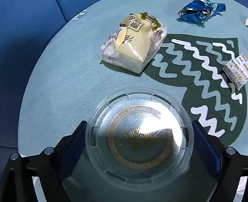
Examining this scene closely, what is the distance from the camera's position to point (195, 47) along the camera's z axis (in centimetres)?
13.9

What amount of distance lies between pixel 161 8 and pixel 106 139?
0.628 ft

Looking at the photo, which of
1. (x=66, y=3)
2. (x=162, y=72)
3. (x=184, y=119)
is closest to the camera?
(x=184, y=119)

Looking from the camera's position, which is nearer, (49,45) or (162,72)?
(162,72)

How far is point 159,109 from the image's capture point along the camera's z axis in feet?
0.387

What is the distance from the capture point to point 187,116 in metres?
0.110

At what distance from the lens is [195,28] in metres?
0.148

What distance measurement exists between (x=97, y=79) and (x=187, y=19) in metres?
0.144

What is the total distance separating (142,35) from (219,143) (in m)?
0.111

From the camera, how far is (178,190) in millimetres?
98

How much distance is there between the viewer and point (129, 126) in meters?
0.118

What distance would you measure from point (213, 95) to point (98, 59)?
0.427 feet

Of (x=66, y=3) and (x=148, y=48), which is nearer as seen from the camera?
(x=148, y=48)

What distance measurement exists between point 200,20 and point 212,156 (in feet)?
0.563

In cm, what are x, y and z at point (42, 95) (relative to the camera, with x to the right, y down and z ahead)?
(-9.5, -0.4, 14.0)

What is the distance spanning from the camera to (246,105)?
11.0 cm

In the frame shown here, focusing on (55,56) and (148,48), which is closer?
(148,48)

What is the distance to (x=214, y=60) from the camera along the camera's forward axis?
132 millimetres

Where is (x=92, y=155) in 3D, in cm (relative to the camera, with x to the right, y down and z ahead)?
(-2.8, 4.8, 11.2)

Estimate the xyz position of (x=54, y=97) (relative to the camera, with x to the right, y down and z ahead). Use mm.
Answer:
(-76, -3, 137)

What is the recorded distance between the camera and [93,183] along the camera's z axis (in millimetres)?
108

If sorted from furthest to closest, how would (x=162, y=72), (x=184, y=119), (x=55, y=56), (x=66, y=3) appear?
(x=66, y=3)
(x=55, y=56)
(x=162, y=72)
(x=184, y=119)

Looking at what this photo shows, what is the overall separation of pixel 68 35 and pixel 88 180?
178 mm
